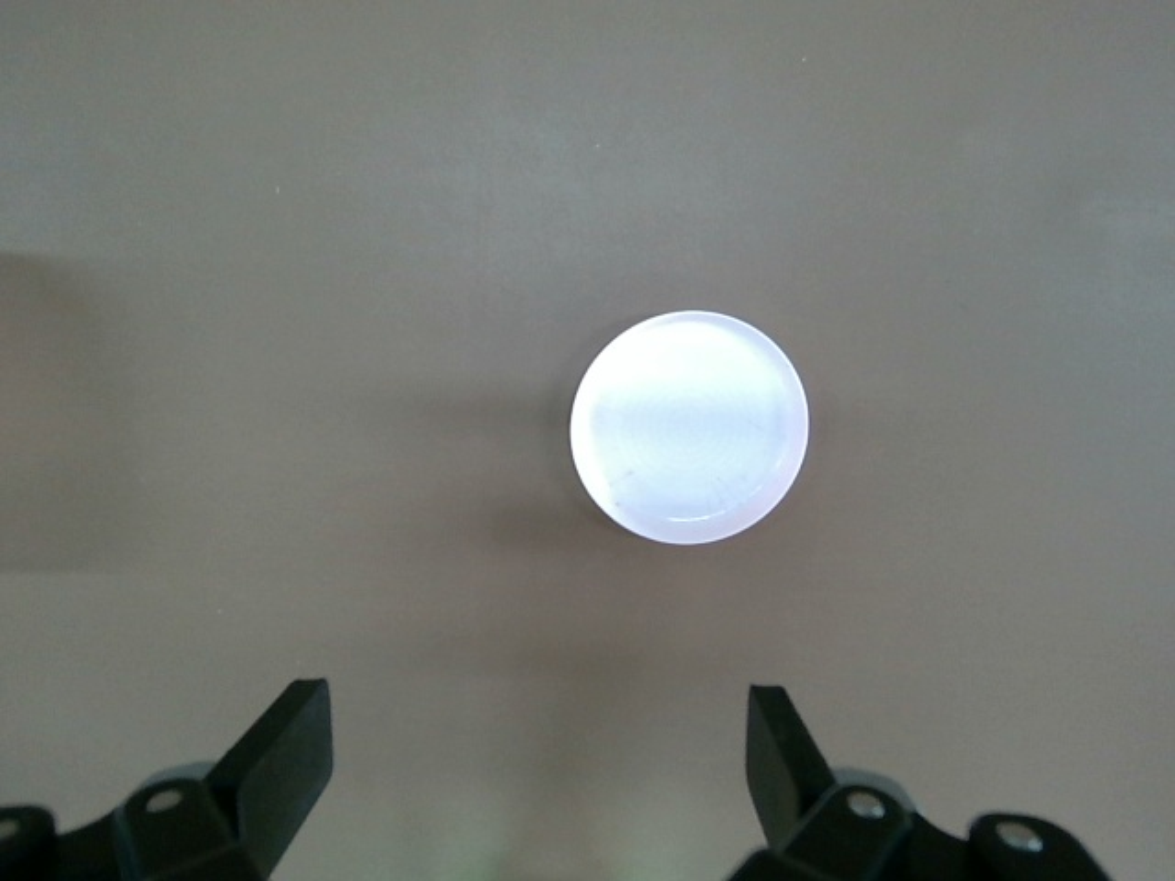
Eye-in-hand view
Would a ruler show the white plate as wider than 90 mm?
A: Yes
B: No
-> A
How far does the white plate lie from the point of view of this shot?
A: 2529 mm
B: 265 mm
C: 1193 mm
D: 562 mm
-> D
